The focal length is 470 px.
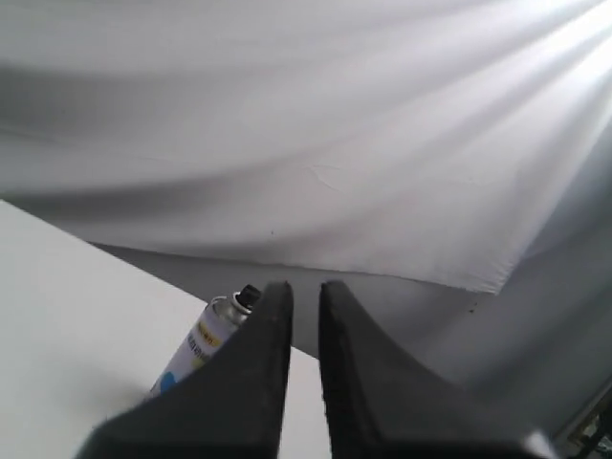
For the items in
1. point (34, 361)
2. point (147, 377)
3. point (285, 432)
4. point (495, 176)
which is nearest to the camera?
point (34, 361)

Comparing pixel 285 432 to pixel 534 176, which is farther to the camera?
pixel 534 176

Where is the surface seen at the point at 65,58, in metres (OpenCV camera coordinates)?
(-0.400, -0.250, 0.796)

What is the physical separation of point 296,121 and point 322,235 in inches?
9.75

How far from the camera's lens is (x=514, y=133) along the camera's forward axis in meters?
0.995

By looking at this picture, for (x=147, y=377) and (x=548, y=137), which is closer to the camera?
(x=147, y=377)

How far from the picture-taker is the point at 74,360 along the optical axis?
46.8cm

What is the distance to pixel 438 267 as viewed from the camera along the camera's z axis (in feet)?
3.516

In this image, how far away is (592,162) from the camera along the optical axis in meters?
1.044

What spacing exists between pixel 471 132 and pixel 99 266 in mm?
746

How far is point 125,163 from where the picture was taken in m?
0.873

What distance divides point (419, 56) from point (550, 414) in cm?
100.1

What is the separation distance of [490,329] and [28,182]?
3.426ft

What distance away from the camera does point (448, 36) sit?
90.6cm

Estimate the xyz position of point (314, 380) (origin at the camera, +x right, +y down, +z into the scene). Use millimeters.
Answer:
(14, 255, 703)

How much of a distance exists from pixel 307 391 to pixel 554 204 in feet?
2.397

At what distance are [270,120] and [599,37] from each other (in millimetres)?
686

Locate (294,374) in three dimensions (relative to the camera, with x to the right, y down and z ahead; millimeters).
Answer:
(-15, 241, 685)

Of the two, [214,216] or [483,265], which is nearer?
[214,216]

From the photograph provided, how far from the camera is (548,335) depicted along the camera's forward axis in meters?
1.167

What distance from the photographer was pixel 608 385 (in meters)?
1.202

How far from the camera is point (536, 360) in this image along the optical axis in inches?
46.73

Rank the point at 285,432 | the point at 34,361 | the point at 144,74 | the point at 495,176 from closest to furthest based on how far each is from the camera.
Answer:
the point at 34,361 < the point at 285,432 < the point at 144,74 < the point at 495,176
